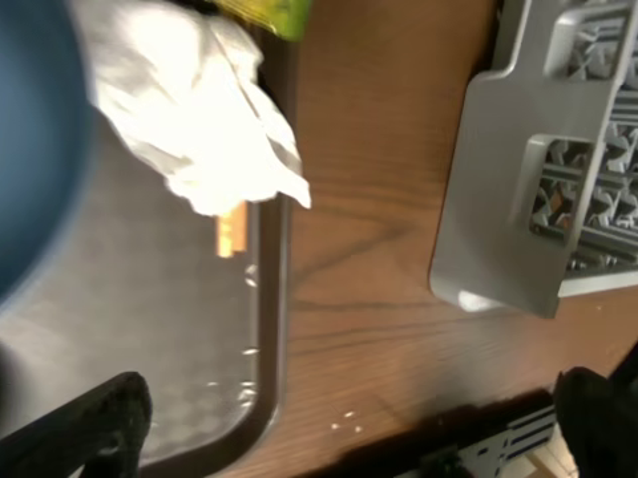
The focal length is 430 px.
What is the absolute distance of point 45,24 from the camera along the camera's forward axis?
0.154 m

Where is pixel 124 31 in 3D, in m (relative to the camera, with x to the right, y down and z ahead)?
(-0.079, -0.085, 0.183)

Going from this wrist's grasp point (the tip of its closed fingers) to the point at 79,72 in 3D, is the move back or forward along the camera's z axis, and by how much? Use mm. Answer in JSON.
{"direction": "forward", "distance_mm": 58}

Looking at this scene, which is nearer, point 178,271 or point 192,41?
point 192,41

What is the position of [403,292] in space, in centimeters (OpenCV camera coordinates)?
(6.5, 4.1, 32.6)

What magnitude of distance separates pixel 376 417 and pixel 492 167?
0.221 meters

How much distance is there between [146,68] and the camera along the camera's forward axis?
7.39 inches

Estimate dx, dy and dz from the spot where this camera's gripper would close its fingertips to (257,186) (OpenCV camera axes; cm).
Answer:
(-3.6, -5.9, 11.7)

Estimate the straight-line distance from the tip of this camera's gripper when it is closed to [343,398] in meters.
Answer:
0.252

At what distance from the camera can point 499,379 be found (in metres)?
0.429

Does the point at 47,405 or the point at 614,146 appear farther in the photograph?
the point at 614,146

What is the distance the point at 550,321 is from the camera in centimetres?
44.4

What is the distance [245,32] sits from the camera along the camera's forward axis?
0.198 meters

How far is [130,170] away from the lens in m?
0.212

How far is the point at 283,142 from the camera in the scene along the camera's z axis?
0.213 meters

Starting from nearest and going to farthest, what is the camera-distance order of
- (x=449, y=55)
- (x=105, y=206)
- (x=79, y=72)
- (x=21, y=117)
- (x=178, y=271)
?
(x=79, y=72) → (x=21, y=117) → (x=105, y=206) → (x=178, y=271) → (x=449, y=55)

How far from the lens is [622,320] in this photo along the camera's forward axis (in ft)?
1.759

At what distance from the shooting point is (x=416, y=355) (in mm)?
356

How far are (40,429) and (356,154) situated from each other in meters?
0.226

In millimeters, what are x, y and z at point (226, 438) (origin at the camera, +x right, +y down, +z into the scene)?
(-59, 130, 285)

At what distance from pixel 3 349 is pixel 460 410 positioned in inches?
14.51

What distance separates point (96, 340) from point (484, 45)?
29.9 cm

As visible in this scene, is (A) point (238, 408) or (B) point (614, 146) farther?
(B) point (614, 146)

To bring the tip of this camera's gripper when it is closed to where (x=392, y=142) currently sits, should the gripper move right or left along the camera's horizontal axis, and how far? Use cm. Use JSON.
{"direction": "right", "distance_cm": 4.1}

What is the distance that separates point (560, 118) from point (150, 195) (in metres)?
0.227

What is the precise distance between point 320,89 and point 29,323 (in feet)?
0.615

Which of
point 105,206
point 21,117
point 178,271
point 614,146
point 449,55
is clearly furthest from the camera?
point 614,146
